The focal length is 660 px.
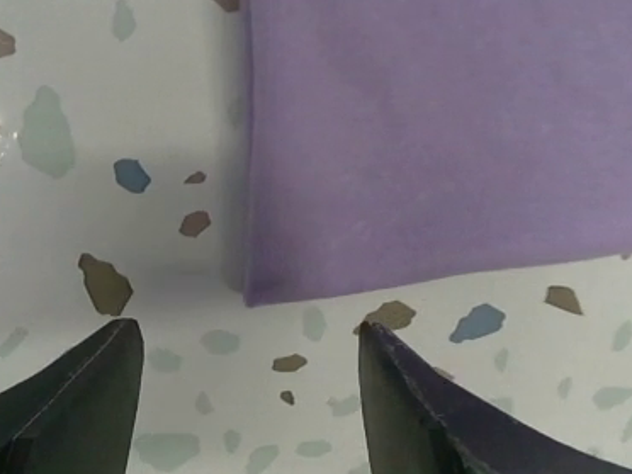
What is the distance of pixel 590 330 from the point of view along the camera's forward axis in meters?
0.23

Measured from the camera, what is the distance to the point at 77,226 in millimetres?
162

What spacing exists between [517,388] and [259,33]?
0.15m

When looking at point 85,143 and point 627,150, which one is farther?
point 627,150

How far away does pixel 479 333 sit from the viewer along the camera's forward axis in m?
0.21

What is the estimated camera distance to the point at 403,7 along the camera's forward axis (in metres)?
0.16

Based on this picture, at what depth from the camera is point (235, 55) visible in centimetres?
15.6

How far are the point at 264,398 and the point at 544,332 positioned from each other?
95 mm

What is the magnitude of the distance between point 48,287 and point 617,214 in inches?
6.62

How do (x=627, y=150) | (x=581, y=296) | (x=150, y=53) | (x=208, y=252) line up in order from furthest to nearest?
1. (x=581, y=296)
2. (x=627, y=150)
3. (x=208, y=252)
4. (x=150, y=53)

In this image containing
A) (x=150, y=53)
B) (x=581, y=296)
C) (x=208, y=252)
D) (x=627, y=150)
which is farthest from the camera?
(x=581, y=296)

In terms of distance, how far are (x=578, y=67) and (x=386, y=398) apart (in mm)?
119

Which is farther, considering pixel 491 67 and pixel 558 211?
pixel 558 211

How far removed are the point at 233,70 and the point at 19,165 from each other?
55 mm

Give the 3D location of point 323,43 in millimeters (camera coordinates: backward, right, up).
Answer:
(-161, 2, 47)

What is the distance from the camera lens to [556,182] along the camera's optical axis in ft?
0.65

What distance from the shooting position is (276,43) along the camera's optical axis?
0.517 ft

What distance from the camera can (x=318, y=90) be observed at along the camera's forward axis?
0.17m

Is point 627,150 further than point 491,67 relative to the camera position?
Yes

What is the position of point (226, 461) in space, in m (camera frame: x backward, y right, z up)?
(-0.205, -0.028, -0.069)

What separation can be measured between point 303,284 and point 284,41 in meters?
0.07

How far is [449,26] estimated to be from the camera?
0.552 ft

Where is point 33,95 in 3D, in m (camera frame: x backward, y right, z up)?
(-0.146, -0.064, 0.032)
